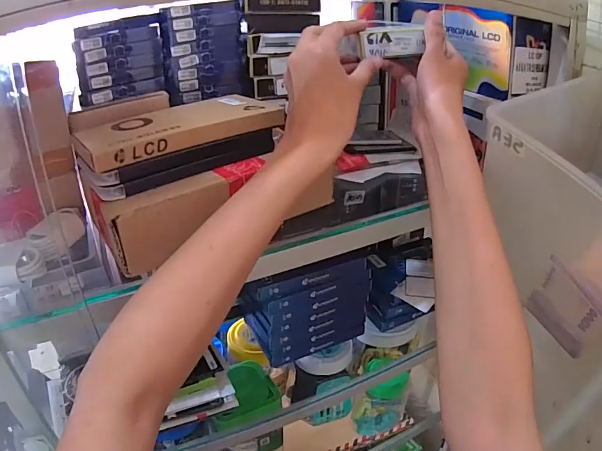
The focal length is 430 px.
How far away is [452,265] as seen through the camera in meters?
0.293

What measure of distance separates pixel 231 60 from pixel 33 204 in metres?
0.262

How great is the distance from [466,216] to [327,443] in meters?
0.659

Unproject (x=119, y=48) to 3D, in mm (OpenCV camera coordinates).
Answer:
(-176, -177, 369)

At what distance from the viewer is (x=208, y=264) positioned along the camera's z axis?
0.255 m

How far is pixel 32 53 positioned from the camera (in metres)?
0.322

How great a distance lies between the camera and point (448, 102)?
1.047 ft

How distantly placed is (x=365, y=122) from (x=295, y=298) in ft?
0.905

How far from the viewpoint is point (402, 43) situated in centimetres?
36.1

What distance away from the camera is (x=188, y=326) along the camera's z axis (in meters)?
0.240

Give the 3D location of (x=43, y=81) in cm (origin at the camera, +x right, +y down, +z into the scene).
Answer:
(-22.7, -13.3, 31.7)

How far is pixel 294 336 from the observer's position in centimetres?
50.7

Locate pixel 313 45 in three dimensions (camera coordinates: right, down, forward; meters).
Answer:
(0.011, -0.140, 0.313)

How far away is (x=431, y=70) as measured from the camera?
33.6 cm

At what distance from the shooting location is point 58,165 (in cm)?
35.5
